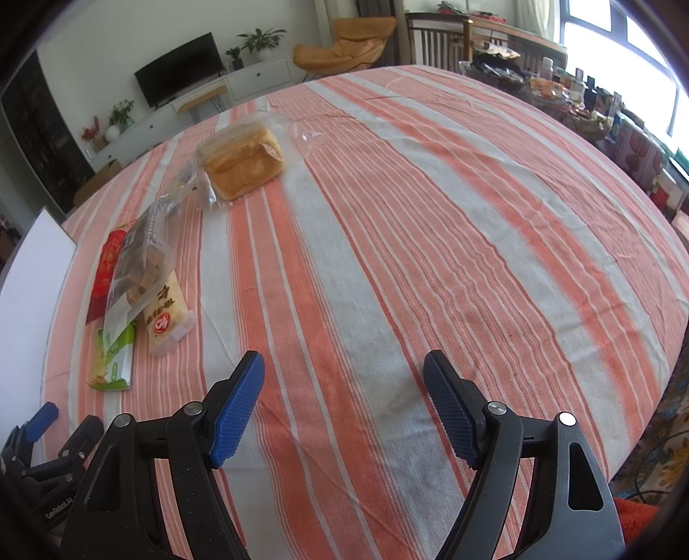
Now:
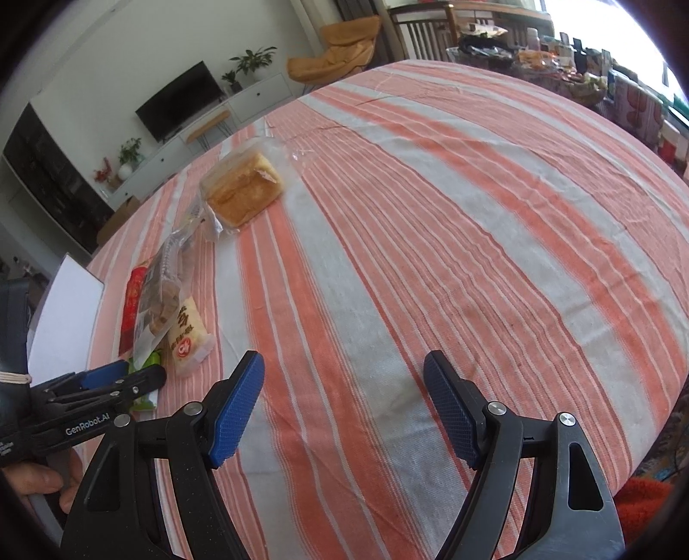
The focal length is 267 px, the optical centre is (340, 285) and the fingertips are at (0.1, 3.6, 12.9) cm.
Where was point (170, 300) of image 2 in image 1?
[152, 268]
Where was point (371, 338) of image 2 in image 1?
[372, 334]
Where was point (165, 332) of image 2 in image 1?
[144, 304]
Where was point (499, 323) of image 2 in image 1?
[499, 332]
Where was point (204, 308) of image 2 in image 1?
[186, 281]
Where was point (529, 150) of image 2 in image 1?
[534, 173]
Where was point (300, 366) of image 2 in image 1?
[293, 357]
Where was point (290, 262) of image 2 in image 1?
[288, 245]
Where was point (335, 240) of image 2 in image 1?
[338, 228]
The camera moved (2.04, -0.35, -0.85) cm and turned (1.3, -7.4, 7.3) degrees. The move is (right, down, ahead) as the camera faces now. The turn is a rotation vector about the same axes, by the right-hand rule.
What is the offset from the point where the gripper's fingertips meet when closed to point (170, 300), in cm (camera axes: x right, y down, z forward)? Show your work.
Match in image 1: (152, 268)
Lens distortion: too large to triangulate
Depth: about 16.4 cm
Right of the camera: about -12.3 cm
Down from the camera: about 1.1 cm
Offset = (right, down, depth) - fingertips = (-12.3, 1.1, 16.4) - (0.1, 3.6, 12.9) = (-12.4, -2.5, 3.5) cm
Is that point where the fingertips would close? no
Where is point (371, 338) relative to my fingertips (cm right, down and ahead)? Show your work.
Match in image 1: (372, 334)
Lens distortion: small
Corrected for the turn = (372, 334) rotated by (-1.3, 7.4, -7.3) degrees = (414, 335)
Parallax in x = 414 - 371 = 43 px
Pixels from centre = 414 - 340 = 74 px
Depth = (focal length * move right - pixels from centre * move ahead) / parallax = (267 * 2.04 - 74 * (-0.85)) / 43 = (544.68 - (-62.9)) / 43 = 607.58 / 43 = 14.1 cm
Right of the camera = (x - centre x) * depth / focal length = (371 - 340) * 14.1 / 267 = 1.6 cm
Down from the camera = (y - centre y) * depth / focal length = (338 - 285) * 14.1 / 267 = 2.8 cm
Offset = (right, down, depth) - fingertips = (1.6, 2.8, 14.1) - (0.1, 3.6, 12.9) = (1.5, -0.8, 1.2) cm
Is that point where the fingertips would close? maybe
